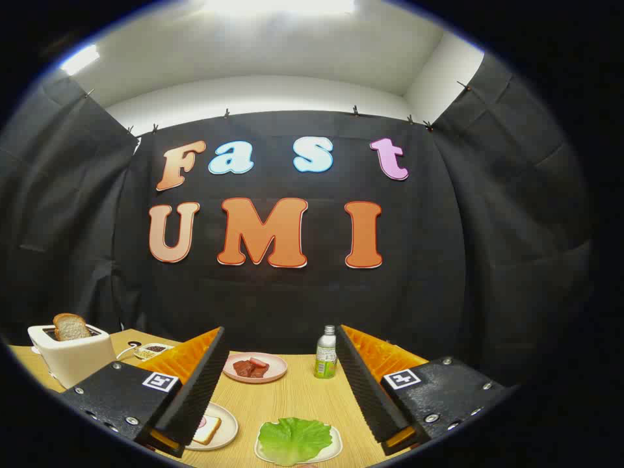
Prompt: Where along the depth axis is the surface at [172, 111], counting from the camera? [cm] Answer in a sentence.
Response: By my estimate, the surface at [172, 111] is 115.3 cm from the camera.

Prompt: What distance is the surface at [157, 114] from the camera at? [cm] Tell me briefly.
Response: The surface at [157, 114] is at a depth of 114.4 cm.

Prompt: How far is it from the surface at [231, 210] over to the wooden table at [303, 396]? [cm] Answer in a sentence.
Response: The segment joining the surface at [231, 210] and the wooden table at [303, 396] has a length of 82.2 cm.

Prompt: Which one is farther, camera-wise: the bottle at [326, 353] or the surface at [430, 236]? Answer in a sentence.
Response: Ranking the bottle at [326, 353] and the surface at [430, 236] by depth, the farther comes out as the surface at [430, 236].

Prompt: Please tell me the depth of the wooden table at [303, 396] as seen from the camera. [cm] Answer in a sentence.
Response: From where the picture was taken, the wooden table at [303, 396] is about 35.9 cm away.

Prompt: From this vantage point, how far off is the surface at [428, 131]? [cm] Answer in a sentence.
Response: Measured from the camera, the surface at [428, 131] is 102.1 cm away.

